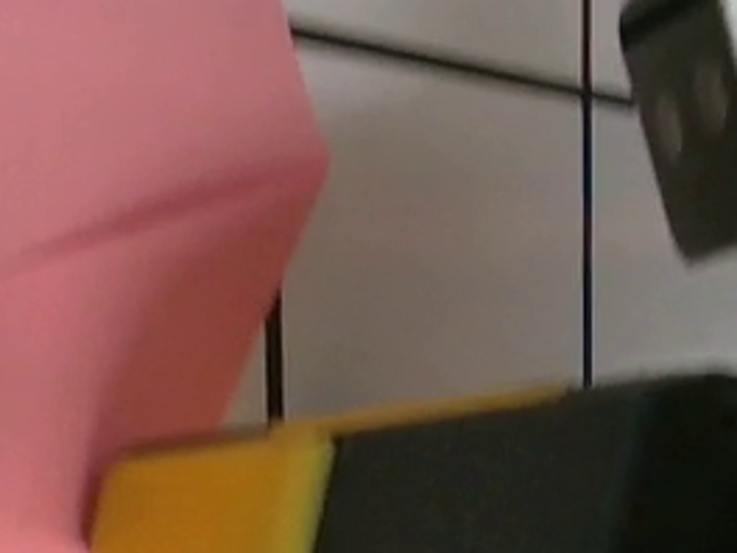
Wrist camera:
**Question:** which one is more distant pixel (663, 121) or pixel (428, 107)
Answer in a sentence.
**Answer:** Of pixel (663, 121) and pixel (428, 107), the one sitting further away is pixel (428, 107).

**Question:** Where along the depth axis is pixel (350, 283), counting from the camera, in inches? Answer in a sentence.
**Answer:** In this image, the depth of pixel (350, 283) is roughly 7.6 inches.

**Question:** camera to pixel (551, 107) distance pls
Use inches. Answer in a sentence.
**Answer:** Seen from the camera, pixel (551, 107) lies at a depth of 9.6 inches.

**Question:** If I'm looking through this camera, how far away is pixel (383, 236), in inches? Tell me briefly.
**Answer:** Measured from the camera, pixel (383, 236) is 7.8 inches away.

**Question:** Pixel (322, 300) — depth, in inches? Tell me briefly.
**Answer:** By my estimate, pixel (322, 300) is 7.3 inches from the camera.

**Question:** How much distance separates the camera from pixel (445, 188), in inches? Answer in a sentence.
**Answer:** Seen from the camera, pixel (445, 188) lies at a depth of 8.4 inches.

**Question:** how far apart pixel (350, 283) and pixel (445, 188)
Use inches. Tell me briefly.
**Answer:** As the crow flies, pixel (350, 283) to pixel (445, 188) is 1.3 inches.

